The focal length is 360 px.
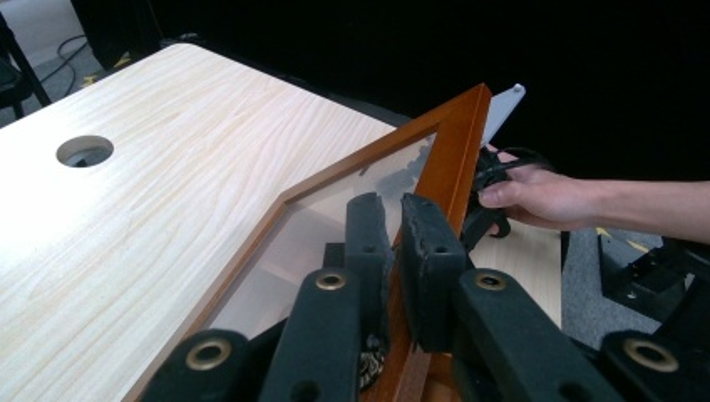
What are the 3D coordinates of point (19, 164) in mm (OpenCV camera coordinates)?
(-321, -35, 344)

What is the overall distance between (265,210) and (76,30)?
181.7cm

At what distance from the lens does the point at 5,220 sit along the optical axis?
307 millimetres

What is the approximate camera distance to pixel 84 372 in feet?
0.817

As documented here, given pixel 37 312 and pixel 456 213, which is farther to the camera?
pixel 37 312

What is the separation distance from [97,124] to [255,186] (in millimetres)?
190

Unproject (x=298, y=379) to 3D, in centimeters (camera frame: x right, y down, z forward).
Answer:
(-0.8, 2.5, 5.1)

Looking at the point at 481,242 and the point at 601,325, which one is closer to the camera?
the point at 481,242

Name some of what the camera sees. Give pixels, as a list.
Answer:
- lid (452, 159)

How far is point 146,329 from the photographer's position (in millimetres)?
275

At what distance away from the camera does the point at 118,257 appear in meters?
0.306

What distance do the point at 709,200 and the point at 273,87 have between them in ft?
1.630

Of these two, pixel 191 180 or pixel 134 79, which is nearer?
pixel 191 180

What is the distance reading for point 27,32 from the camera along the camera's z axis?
1.422 m

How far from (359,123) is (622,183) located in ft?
1.015

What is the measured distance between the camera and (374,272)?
0.080 meters

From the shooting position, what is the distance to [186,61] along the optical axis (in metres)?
0.510

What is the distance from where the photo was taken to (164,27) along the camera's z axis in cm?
104.6
